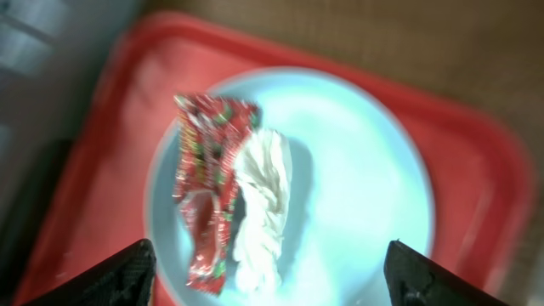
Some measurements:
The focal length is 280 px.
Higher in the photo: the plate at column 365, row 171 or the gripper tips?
the plate at column 365, row 171
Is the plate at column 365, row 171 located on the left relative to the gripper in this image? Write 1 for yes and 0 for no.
0
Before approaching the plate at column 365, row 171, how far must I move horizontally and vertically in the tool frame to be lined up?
right by 6.7 cm; down by 2.1 cm
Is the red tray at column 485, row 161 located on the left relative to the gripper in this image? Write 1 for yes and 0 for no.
0
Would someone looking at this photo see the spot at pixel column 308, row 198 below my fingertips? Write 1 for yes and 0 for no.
0
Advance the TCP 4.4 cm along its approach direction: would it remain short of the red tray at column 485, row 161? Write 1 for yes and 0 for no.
1
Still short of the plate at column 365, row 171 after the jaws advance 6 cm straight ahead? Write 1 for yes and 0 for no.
1
